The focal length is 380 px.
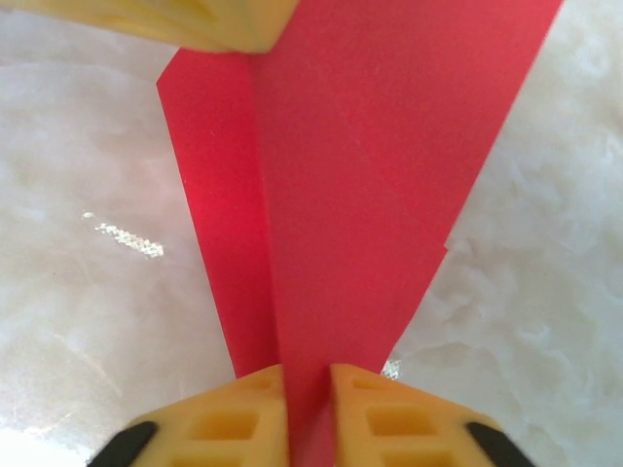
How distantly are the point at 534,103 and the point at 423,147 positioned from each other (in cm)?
5.0

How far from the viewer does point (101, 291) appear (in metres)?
0.10

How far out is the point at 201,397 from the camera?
0.07m

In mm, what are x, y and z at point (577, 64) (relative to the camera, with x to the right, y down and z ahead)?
(98, -64, 140)

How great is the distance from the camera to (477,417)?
0.213 feet

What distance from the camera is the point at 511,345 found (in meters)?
0.12

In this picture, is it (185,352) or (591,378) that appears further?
(591,378)

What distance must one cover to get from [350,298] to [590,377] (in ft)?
0.32

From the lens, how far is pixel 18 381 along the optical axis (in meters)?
0.09

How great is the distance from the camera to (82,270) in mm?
96

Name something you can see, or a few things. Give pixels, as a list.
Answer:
- paper (360,165)

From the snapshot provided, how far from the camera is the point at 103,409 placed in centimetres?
9.5

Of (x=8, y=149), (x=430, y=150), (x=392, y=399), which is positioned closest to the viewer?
(x=392, y=399)

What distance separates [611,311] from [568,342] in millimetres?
23

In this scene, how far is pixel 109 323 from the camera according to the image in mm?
97

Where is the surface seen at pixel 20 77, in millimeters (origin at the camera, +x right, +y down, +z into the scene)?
(-73, -40, 95)

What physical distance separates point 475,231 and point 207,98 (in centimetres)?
9.2

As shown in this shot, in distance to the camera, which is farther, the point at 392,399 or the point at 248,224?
the point at 248,224
